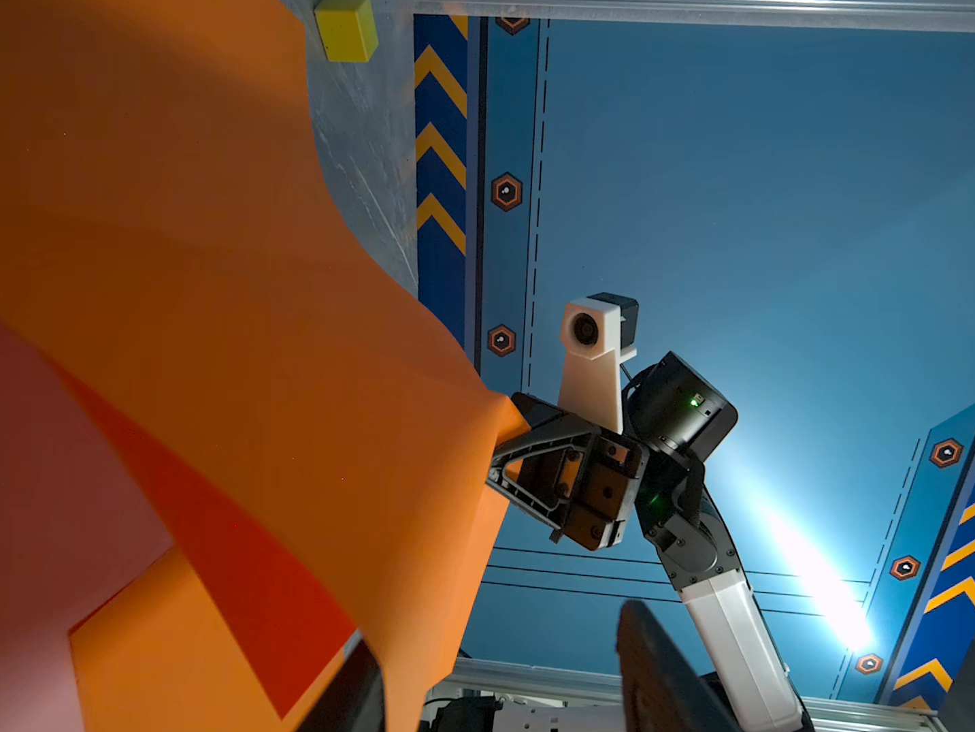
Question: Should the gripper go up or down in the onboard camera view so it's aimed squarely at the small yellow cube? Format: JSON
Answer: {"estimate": "up"}

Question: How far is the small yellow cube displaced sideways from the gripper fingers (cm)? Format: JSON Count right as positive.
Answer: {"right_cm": -11.5}

